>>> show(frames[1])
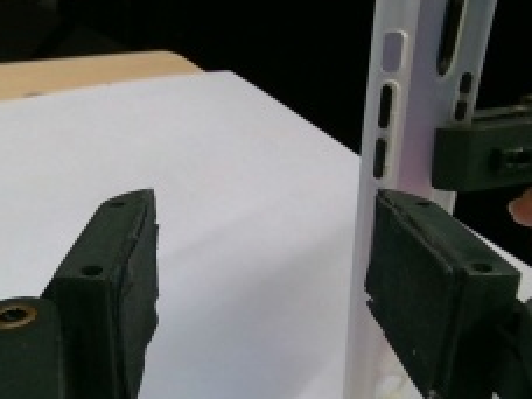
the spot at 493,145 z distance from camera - 18 centimeters
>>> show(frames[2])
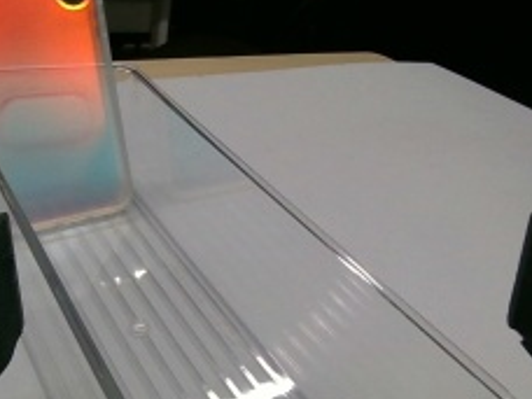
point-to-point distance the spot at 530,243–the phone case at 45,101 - 24 centimeters
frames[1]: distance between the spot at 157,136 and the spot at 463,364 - 40 centimeters
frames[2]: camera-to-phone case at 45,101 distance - 26 centimeters
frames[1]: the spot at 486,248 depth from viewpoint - 9 centimeters
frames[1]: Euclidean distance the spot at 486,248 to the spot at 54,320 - 7 centimeters
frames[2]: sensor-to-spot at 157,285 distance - 25 centimeters
